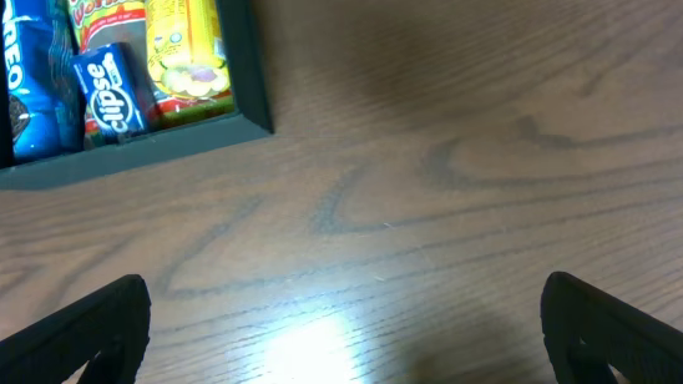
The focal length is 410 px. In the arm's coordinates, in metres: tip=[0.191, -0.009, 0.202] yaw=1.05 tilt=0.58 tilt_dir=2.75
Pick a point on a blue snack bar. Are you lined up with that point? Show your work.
Blue snack bar: pixel (38, 43)
Going straight down, the gripper lands at: (364, 243)
Gap right in the image ≈ -0.250 m
Gap up in the image ≈ 0.151 m
Image right, in the arm's axes = (cos(yaw), sin(yaw)) = (cos(1.05), sin(1.05)) = (0.498, 0.867)
Image up, in the arm's axes = (-sin(yaw), cos(yaw)) = (-0.867, 0.498)
Move = gap right × image right + gap up × image up = -0.250 × (0.498, 0.867) + 0.151 × (-0.867, 0.498) = (-0.255, -0.142) m
New position = tip + move = (0.191, -0.009) + (-0.255, -0.142) = (-0.064, -0.151) m
Length of the move = √((-0.255)² + (-0.142)²) = 0.292 m
Lined up (within 0.02 m)? 0.292 ≥ 0.02, so no
